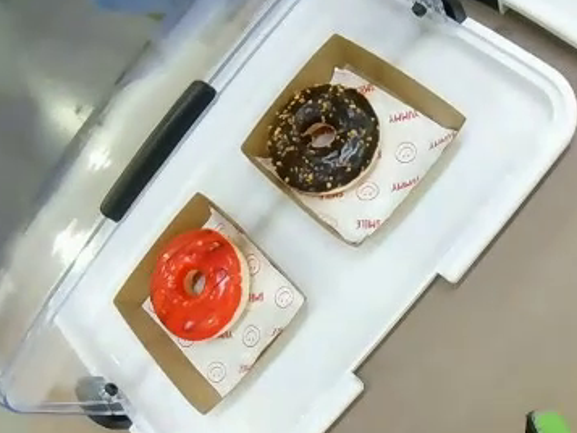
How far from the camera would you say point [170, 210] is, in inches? approximately 21.2 in
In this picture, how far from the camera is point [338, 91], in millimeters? approximately 473 mm
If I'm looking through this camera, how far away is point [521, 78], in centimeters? approximately 42.6 cm
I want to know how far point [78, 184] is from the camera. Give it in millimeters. approximately 360 mm
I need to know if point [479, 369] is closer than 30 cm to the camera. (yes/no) no
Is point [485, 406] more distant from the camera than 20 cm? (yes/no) yes
